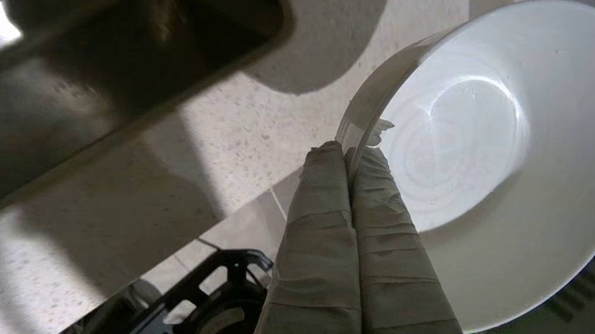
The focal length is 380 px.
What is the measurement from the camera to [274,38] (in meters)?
0.257

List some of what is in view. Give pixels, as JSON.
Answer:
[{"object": "sink", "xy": [76, 55]}, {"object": "white bowl", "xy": [517, 143]}, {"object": "worktop", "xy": [124, 200]}]

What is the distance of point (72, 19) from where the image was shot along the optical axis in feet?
1.172

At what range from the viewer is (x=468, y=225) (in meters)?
0.194

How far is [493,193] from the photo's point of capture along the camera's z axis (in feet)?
0.635

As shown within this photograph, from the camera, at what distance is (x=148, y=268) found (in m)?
0.283

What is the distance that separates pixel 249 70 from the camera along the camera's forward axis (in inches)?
10.06

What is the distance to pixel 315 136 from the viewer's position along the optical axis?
1.016 feet

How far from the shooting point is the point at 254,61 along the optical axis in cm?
25.6
